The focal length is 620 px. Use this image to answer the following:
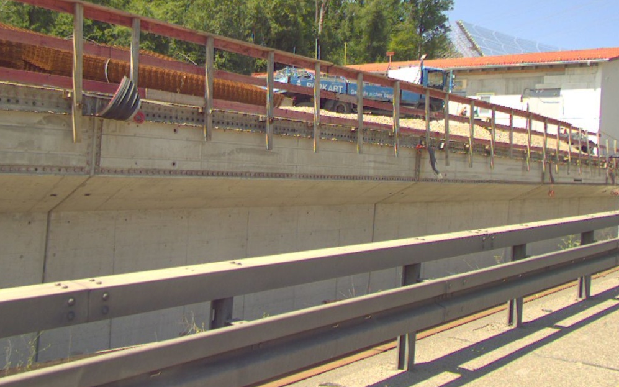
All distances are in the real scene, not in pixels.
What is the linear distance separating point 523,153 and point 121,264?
16309mm

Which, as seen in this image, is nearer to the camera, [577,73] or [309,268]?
[309,268]

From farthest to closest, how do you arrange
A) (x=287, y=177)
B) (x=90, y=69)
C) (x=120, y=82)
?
1. (x=287, y=177)
2. (x=90, y=69)
3. (x=120, y=82)

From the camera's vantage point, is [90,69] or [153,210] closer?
[90,69]

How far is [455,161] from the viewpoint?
1850 centimetres

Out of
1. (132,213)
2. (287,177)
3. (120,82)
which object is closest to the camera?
(120,82)

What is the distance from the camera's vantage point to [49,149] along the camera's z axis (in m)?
8.15

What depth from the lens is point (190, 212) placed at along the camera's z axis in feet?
39.1

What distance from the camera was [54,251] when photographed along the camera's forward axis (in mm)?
9538

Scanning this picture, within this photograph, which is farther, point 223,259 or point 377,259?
point 377,259

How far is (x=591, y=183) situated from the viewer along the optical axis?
99.7 feet

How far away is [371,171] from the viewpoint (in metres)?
14.9

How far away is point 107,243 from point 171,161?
1.88 m

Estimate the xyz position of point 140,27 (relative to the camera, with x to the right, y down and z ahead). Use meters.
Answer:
(-2.57, -2.44, 9.03)

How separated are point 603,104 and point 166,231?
28.3 m

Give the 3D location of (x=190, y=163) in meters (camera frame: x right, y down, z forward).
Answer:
(-2.03, -0.48, 10.35)

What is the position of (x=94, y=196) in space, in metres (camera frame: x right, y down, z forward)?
(-3.47, 0.06, 9.57)

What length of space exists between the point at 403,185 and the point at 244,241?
5.29m

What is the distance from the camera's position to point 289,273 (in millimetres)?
14537

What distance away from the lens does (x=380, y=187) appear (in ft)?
53.0

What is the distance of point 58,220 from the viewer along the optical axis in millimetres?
9574

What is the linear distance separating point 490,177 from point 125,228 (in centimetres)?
1340

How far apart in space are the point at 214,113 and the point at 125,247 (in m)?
2.79
